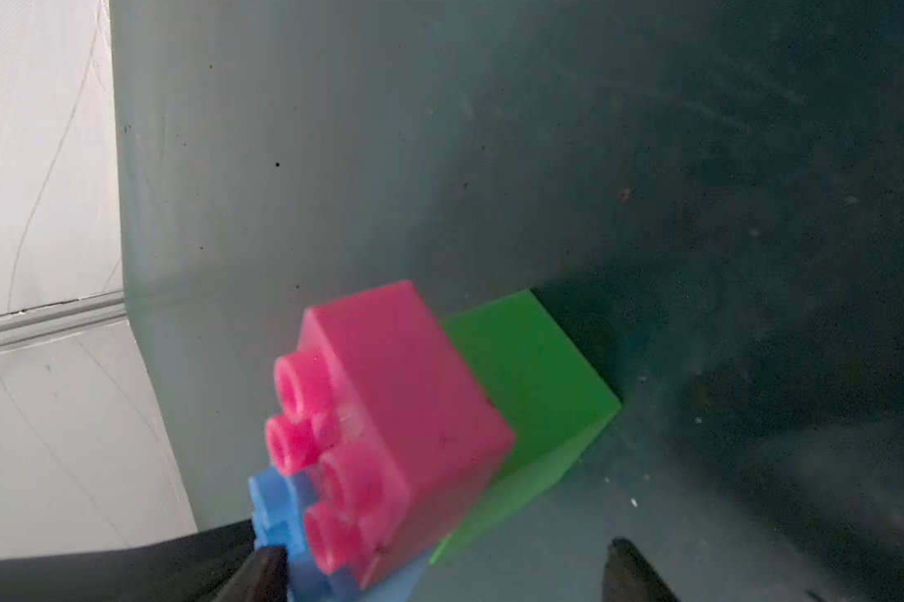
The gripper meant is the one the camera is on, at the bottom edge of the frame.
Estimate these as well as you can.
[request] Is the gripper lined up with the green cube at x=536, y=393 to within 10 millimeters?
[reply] No.
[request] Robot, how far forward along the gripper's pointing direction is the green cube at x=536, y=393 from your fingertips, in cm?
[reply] About 2.7 centimeters, forward only.
